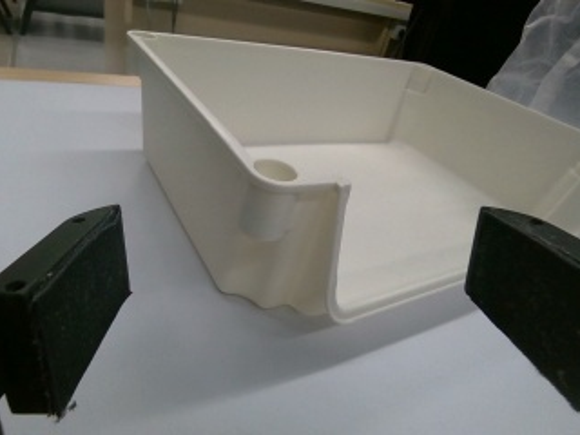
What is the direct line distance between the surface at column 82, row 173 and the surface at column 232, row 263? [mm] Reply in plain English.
The actual distance between the surface at column 82, row 173 and the surface at column 232, row 263 is close to 151 mm.

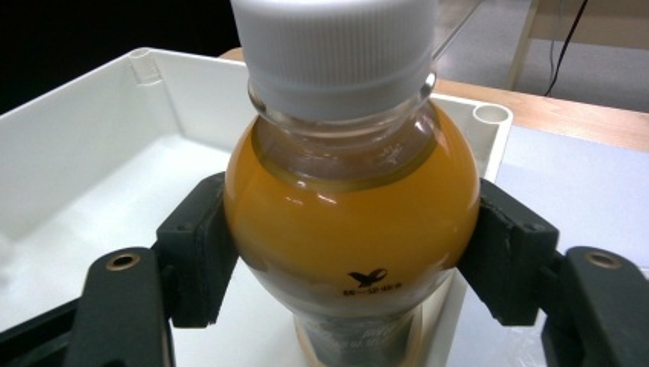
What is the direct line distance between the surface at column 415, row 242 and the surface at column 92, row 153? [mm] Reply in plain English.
The actual distance between the surface at column 415, row 242 and the surface at column 92, row 153 is close to 290 mm.

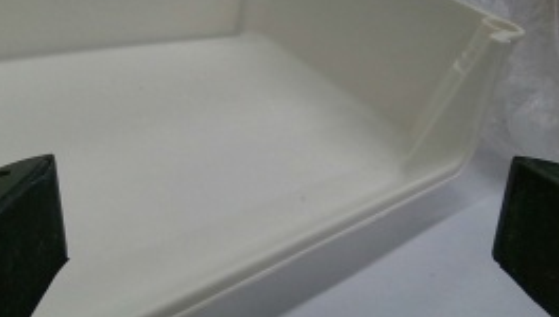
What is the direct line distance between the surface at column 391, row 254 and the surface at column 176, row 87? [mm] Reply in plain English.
The actual distance between the surface at column 391, row 254 and the surface at column 176, row 87 is close to 152 mm.

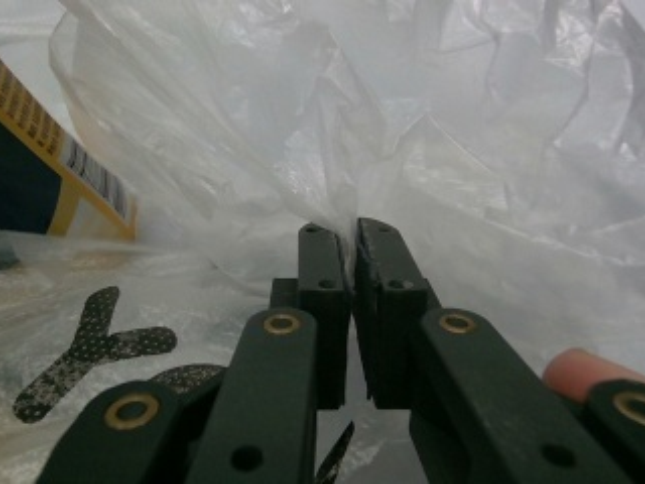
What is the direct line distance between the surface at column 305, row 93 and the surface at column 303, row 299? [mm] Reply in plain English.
The actual distance between the surface at column 305, row 93 and the surface at column 303, row 299 is close to 111 mm.

